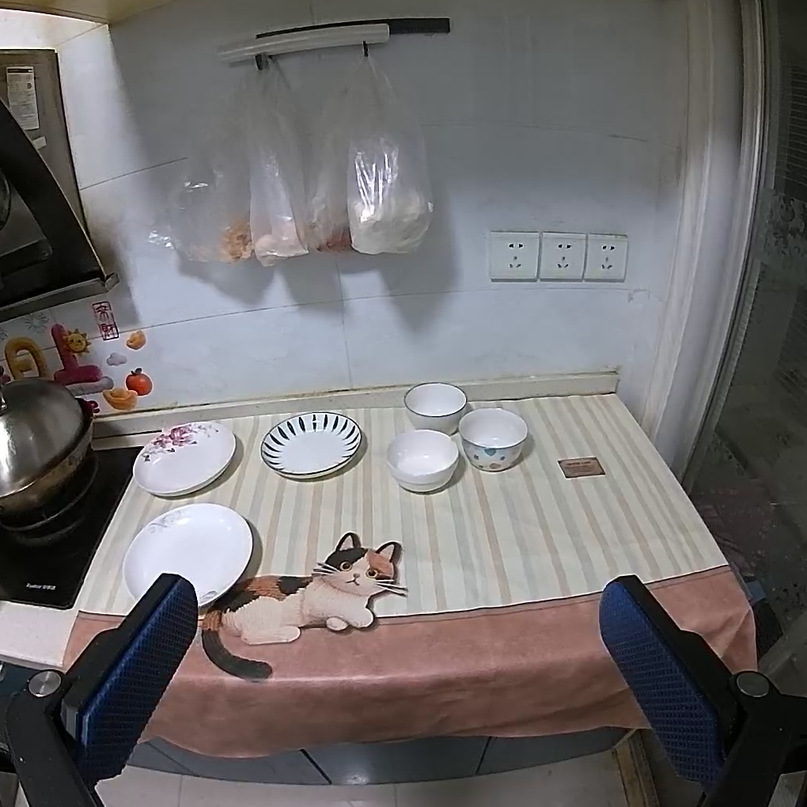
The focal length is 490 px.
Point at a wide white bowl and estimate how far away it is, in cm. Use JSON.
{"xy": [433, 406], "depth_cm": 87.0}
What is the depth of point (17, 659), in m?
0.49
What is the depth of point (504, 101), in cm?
61.4
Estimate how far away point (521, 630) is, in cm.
54.6
